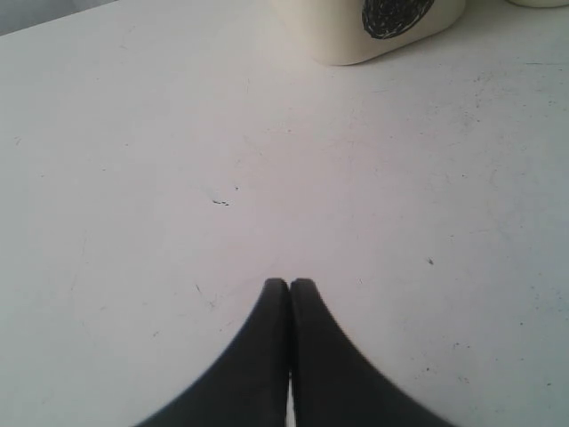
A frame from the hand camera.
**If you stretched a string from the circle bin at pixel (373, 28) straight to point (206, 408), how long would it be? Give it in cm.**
Approx. 35 cm.

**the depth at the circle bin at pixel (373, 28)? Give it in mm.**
Approx. 355 mm.

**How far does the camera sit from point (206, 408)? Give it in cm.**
Approx. 6 cm.

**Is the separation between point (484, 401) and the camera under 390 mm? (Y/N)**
Y.

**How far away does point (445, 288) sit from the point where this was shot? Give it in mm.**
Approx. 233 mm.

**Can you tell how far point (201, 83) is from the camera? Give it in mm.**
Approx. 429 mm.

